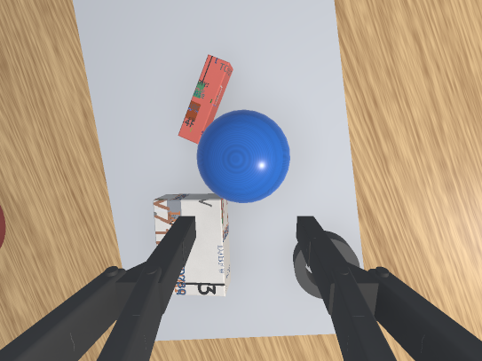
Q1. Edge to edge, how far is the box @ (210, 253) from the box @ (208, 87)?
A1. Roughly 4.3 cm

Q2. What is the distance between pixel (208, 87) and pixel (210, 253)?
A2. Roughly 13.0 cm

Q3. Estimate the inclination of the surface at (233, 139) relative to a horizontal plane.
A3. Roughly 22 deg

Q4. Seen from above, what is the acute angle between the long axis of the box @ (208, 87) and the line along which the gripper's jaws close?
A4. Roughly 67 deg

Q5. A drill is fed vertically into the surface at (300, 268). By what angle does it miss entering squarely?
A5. Roughly 0 deg

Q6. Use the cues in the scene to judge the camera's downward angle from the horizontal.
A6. Roughly 79 deg

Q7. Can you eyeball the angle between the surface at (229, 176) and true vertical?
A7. Roughly 68 deg

